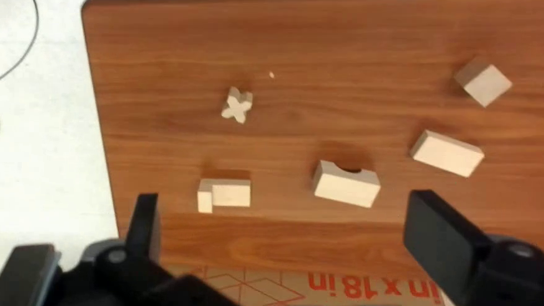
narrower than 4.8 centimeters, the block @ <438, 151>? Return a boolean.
true
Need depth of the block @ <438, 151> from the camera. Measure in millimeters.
Close to 462 millimeters.
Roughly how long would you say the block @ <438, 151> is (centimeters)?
Around 6.5 centimeters long.
